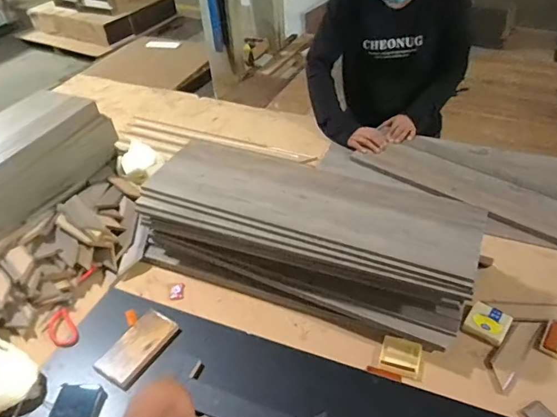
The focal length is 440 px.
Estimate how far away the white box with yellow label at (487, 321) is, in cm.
87.9
